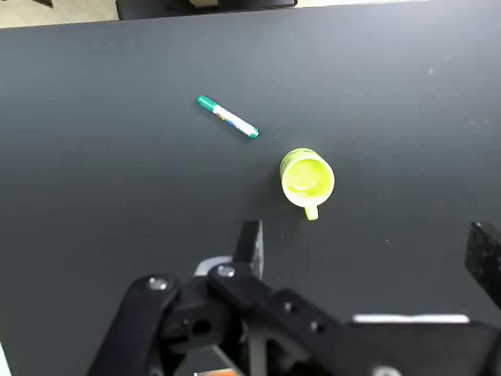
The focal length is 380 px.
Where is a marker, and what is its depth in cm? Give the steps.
Pixel: (228, 116)
Endpoints: (198, 97), (258, 136)
Size in the image = sqrt((258 - 198)^2 + (136 - 97)^2) = 72 px
True size ≈ 12.1 cm
Depth = focal length * true size / size in the image = 380 * 12.1 / 72 = 63.9 cm
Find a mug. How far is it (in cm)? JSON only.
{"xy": [308, 179], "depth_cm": 71.4}
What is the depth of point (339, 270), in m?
0.780
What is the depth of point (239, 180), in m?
0.712
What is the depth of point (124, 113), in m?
0.660
